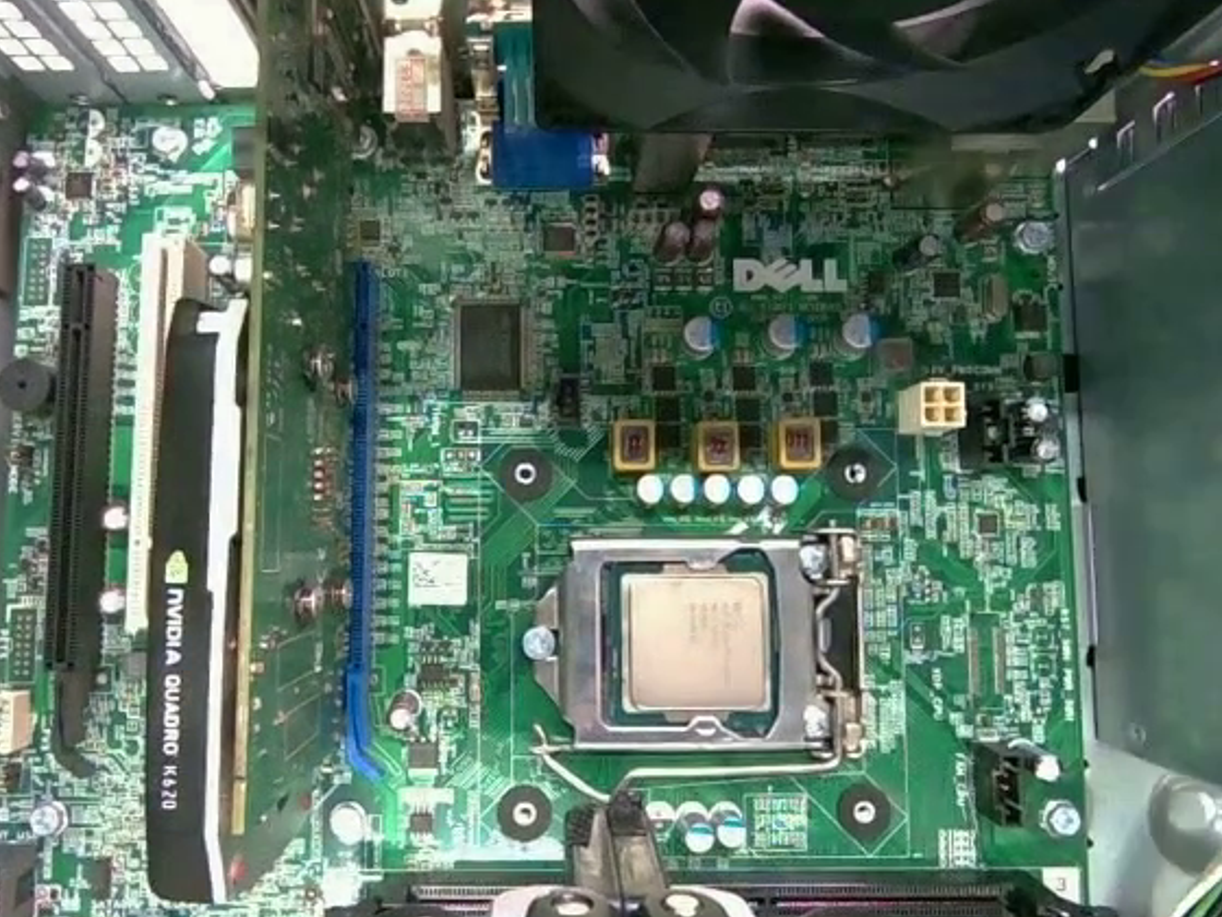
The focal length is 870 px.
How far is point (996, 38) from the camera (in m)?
0.137
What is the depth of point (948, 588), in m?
0.194
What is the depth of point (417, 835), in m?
0.189
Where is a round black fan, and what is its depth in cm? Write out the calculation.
Position in the image: (664, 33)
Edges: (535, 34), (1177, 34)
Apparent size = 1177 - 535 = 642 px
Real size ≈ 9.4 cm
Distance = focal length × real size / apparent size = 870 × 9.4 / 642 = 12.7 cm
